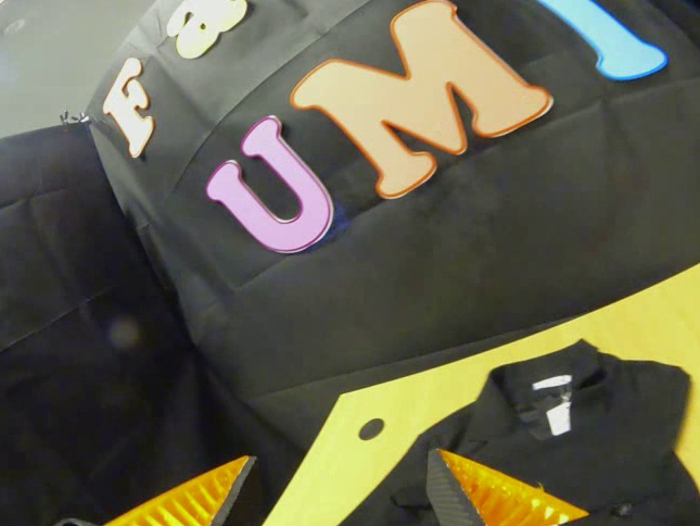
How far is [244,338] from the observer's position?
90.5cm

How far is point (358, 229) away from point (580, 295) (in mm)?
433

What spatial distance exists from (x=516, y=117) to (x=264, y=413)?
108.1 cm

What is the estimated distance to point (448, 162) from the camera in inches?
22.54

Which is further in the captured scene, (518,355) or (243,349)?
(243,349)

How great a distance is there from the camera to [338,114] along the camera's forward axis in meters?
0.593

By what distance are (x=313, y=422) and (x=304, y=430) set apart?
69 mm

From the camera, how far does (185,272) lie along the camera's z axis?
92.0cm

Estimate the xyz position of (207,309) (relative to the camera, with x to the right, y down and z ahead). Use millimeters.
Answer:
(-391, 131, 928)

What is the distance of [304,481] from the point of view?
47.4cm

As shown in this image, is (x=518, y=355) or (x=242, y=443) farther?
(x=242, y=443)

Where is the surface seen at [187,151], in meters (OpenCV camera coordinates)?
(-0.377, -0.325, 0.770)

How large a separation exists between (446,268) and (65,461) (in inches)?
43.01

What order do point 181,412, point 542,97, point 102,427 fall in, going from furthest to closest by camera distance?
point 181,412 > point 102,427 > point 542,97

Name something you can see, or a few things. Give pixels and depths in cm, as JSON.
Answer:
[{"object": "garment", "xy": [619, 456], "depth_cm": 23.7}]

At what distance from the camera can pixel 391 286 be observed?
2.284 ft

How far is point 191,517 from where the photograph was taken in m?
0.072

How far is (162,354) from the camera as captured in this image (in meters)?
0.932
